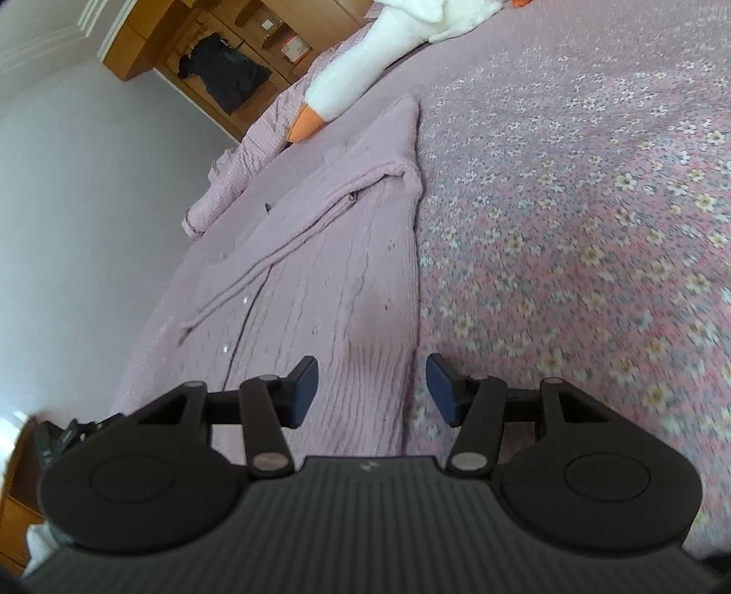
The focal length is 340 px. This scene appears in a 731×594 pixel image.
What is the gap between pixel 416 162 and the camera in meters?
0.297

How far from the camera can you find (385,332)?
19.0cm

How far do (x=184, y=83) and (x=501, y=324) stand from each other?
4256 mm

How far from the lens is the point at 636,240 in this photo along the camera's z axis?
115 millimetres

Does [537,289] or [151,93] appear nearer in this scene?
[537,289]

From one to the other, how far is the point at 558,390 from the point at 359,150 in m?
0.371

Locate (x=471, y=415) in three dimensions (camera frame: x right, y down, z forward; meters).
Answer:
(0.024, 0.031, 0.076)

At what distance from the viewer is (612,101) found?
16.6 centimetres

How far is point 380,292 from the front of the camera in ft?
0.694

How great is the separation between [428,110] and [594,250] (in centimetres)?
30.9

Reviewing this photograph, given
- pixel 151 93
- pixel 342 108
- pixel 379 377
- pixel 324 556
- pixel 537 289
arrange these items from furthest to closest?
pixel 151 93, pixel 342 108, pixel 379 377, pixel 537 289, pixel 324 556

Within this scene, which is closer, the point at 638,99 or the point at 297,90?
the point at 638,99

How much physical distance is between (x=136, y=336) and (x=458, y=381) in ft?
7.991

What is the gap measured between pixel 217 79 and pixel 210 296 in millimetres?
3388

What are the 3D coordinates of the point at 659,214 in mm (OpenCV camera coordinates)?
(129, -31, 110)

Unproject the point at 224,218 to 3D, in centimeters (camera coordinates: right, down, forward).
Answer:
(-48.6, -21.5, 103.2)

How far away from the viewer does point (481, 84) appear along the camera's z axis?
316mm

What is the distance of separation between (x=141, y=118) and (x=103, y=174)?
0.883 meters

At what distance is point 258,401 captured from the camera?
0.272 ft

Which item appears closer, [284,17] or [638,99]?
[638,99]

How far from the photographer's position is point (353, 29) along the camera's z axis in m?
2.172

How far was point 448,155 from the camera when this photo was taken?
0.272m

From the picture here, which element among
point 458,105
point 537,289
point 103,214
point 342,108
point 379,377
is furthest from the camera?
point 103,214
